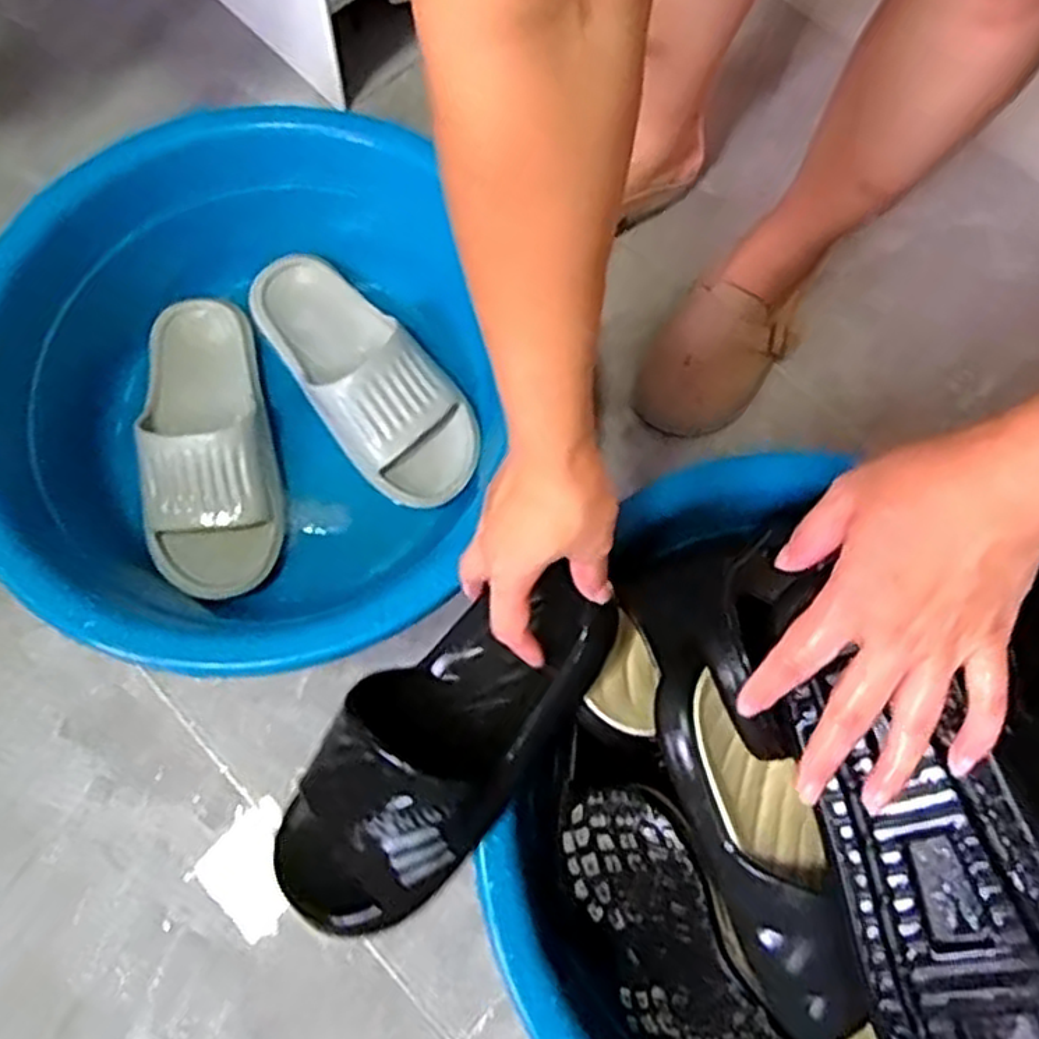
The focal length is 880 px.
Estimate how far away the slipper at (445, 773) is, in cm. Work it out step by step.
Edge pixels: (563, 563), (305, 920)
Actual span across the line of sight ~ 26.7 cm
Apparent span = sqrt((563 - 305)**2 + (920 - 563)**2) = 440 px
Distance = focal length * actual span / apparent span = 880 * 26.7 / 440 = 53.4 cm
